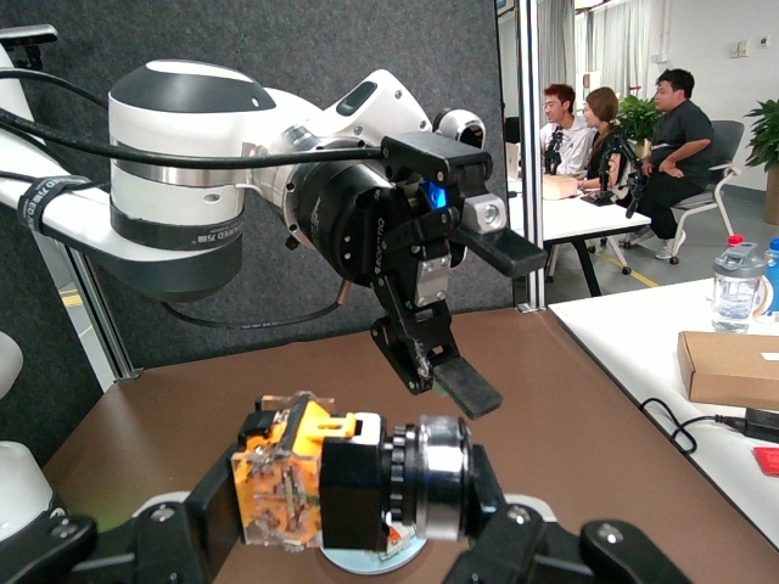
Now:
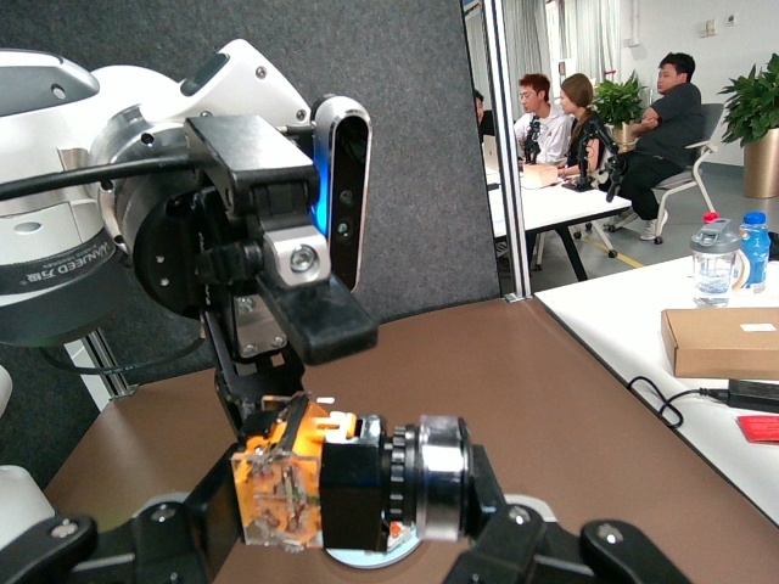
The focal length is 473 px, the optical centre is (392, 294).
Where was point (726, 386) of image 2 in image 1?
[743, 414]
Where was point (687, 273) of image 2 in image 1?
[706, 295]
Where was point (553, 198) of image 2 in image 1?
[571, 210]
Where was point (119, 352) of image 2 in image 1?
[127, 334]
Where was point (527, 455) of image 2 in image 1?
[533, 470]
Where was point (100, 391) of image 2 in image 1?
[105, 372]
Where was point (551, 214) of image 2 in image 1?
[569, 226]
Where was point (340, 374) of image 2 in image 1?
[346, 372]
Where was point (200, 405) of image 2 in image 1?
[203, 394]
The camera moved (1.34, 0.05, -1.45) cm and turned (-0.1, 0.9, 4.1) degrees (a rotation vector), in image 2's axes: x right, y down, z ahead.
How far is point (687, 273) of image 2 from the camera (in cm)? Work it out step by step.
Match in image 1: (706, 295)
Lens distortion: small
Without the rotation = (706, 295) rotated by (0.1, -0.9, -4.1) degrees = (695, 272)
Shift in x = 695 - 687 = 8 px, too small to triangulate
Estimated depth ≈ 128.6 cm
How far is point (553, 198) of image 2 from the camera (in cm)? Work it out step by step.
Match in image 1: (571, 210)
Lens distortion: small
Without the rotation = (571, 210) rotated by (0.1, -0.9, -4.1) degrees = (556, 197)
Shift in x = 556 - 553 = 3 px, too small to triangulate
Estimated depth ≈ 228.3 cm
